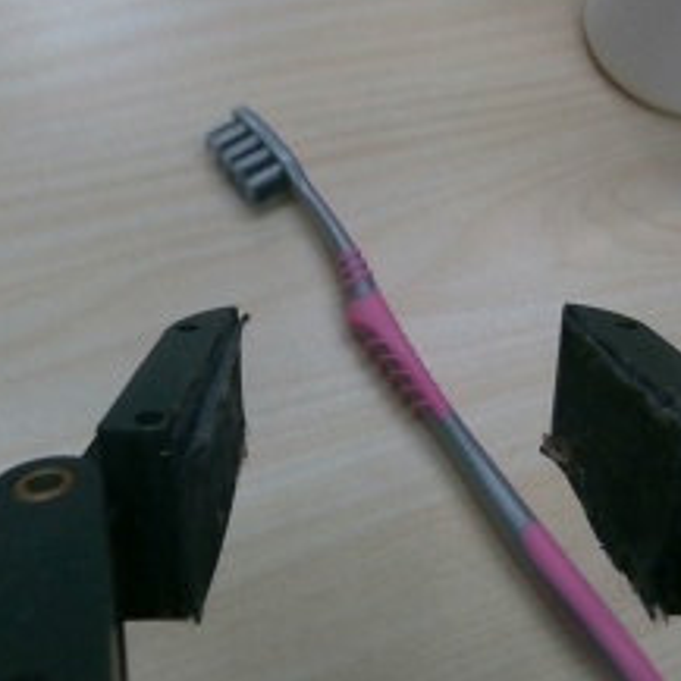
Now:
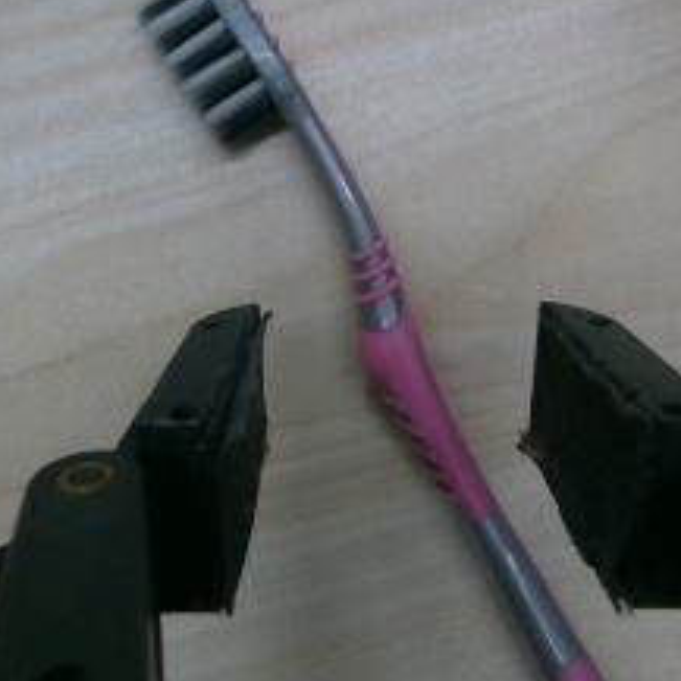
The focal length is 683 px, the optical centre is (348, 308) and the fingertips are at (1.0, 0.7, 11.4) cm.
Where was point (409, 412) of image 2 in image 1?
[385, 353]
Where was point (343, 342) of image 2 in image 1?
[333, 323]
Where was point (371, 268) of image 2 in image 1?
[350, 264]
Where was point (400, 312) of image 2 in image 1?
[372, 290]
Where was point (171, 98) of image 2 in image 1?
[220, 187]
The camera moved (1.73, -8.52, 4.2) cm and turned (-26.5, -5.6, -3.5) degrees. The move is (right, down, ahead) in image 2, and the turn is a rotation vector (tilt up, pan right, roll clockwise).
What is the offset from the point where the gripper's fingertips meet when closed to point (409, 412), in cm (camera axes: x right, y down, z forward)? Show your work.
In image 1: (385, 353)
Lens distortion: small
Corrected for the turn = (385, 353) rotated by (26.5, 5.6, 3.5) degrees = (467, 25)
Shift in y = 25 − 412 = -387 px
Pixels from centre = 25 − 308 = -283 px
Depth = (focal length × move down − pixels from centre × move ahead) ÷ shift = (683 × (-8.52) − (-283) × 4.2) ÷ (-387) = (-5819.16 − (-1188.6)) ÷ (-387) = -4630.56 ÷ (-387) = 12.0 cm
Right of the camera = (x − centre x) × depth ÷ focal length = (409 − 348) × 12.0 ÷ 683 = 1.1 cm
Down from the camera = (y − centre y) × depth ÷ focal length = (412 − 308) × 12.0 ÷ 683 = 1.8 cm
Offset = (right, down, depth) − fingertips = (1.1, 1.8, 12.0) − (1.0, 0.7, 11.4) = (0.1, 1.1, 0.6) cm
Between the fingers? maybe
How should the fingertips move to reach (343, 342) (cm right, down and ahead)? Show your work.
In image 1: (333, 323)
Lens distortion: small
Corrected for the turn = (333, 323) rotated by (26.5, 5.6, 3.5) degrees = (413, -13)
Shift in y = -13 − 342 = -355 px
Pixels from centre = -13 − 308 = -321 px
Depth = (focal length × move down − pixels from centre × move ahead) ÷ shift = (683 × (-8.52) − (-321) × 4.2) ÷ (-355) = (-5819.16 − (-1348.2)) ÷ (-355) = -4470.96 ÷ (-355) = 12.6 cm
Right of the camera = (x − centre x) × depth ÷ focal length = (343 − 348) × 12.6 ÷ 683 = -0.1 cm
Down from the camera = (y − centre y) × depth ÷ focal length = (342 − 308) × 12.6 ÷ 683 = 0.6 cm
Offset = (right, down, depth) − fingertips = (-0.1, 0.6, 12.6) − (1.0, 0.7, 11.4) = (-1.1, -0.1, 1.2) cm
Between the fingers? maybe
